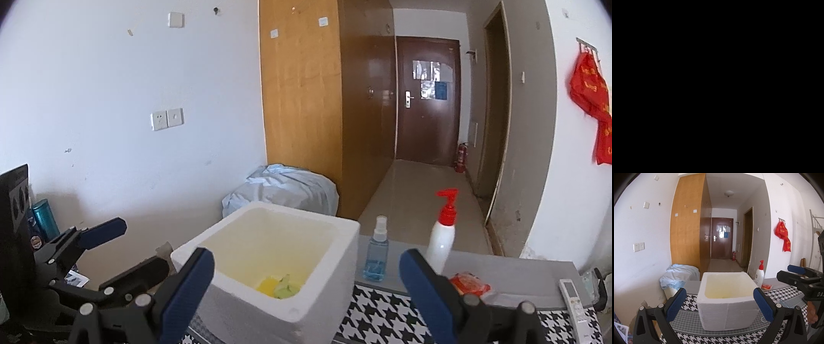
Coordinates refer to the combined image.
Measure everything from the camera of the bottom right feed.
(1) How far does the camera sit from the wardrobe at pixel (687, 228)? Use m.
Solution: Around 1.221 m.
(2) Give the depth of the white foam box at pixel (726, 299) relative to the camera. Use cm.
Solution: Around 18.0 cm.
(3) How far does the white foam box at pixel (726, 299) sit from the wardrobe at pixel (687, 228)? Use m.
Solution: Around 1.381 m.
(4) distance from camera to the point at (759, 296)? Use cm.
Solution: Around 8.8 cm.
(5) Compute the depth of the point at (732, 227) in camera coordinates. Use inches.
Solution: Around 139.7 in.
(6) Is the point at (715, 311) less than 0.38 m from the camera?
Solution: Yes.
